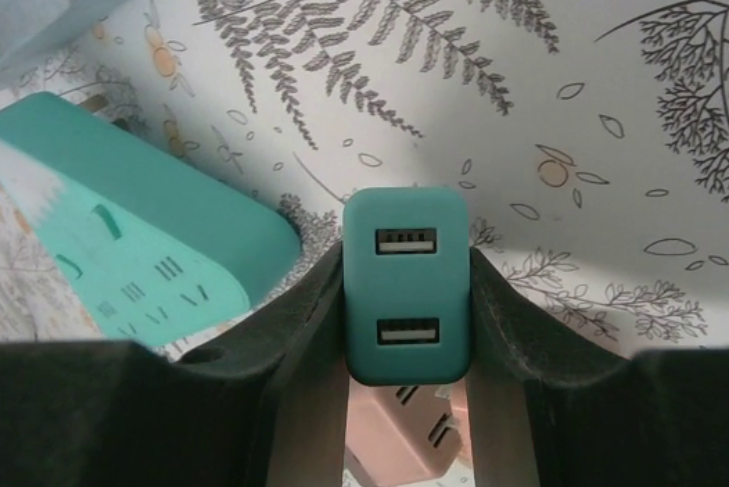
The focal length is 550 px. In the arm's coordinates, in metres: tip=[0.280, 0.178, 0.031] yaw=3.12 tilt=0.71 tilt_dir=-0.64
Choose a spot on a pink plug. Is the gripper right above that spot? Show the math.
Pink plug: at (399, 437)
Where the gripper would land: (447, 227)
Offset right in the picture ≈ -0.001 m
Offset up in the picture ≈ -0.067 m
Picture right, in the arm's axes = (cos(yaw), sin(yaw)) = (cos(3.12), sin(3.12)) = (-1.000, 0.022)
Picture up, in the arm's axes = (-sin(yaw), cos(yaw)) = (-0.022, -1.000)
Move = offset right × picture right + offset up × picture up = -0.001 × (-1.000, 0.022) + (-0.067) × (-0.022, -1.000) = (0.002, 0.067) m
Target = tip + move = (0.280, 0.178) + (0.002, 0.067) = (0.282, 0.245) m
Length of the move = √(0.002² + 0.067²) = 0.067 m
Lined up (within 0.02 m)? 0.067 ≥ 0.02, so no
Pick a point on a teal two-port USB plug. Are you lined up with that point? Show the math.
Teal two-port USB plug: at (406, 280)
Where the gripper would land: (447, 227)
Offset right in the picture ≈ 0.017 m (measured parallel to the ground, though from here the point appears left of the landing spot)
Offset up in the picture ≈ 0.015 m (measured parallel to the ground, though from here the point appears below the landing spot)
Picture right, in the arm's axes = (cos(yaw), sin(yaw)) = (cos(3.12), sin(3.12)) = (-1.000, 0.022)
Picture up, in the arm's axes = (-sin(yaw), cos(yaw)) = (-0.022, -1.000)
Move = offset right × picture right + offset up × picture up = 0.017 × (-1.000, 0.022) + 0.015 × (-0.022, -1.000) = (-0.017, -0.015) m
Target = tip + move = (0.280, 0.178) + (-0.017, -0.015) = (0.263, 0.163) m
Length of the move = √((-0.017)² + (-0.015)²) = 0.023 m
Lined up (within 0.02 m)? 0.023 ≥ 0.02, so no
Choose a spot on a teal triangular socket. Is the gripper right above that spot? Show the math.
Teal triangular socket: at (122, 239)
Where the gripper would land: (447, 227)
Offset right in the picture ≈ -0.115 m
Offset up in the picture ≈ -0.024 m
Picture right, in the arm's axes = (cos(yaw), sin(yaw)) = (cos(3.12), sin(3.12)) = (-1.000, 0.022)
Picture up, in the arm's axes = (-sin(yaw), cos(yaw)) = (-0.022, -1.000)
Move = offset right × picture right + offset up × picture up = -0.115 × (-1.000, 0.022) + (-0.024) × (-0.022, -1.000) = (0.116, 0.021) m
Target = tip + move = (0.280, 0.178) + (0.116, 0.021) = (0.396, 0.199) m
Length of the move = √(0.116² + 0.021²) = 0.118 m
Lined up (within 0.02 m)? 0.118 ≥ 0.02, so no
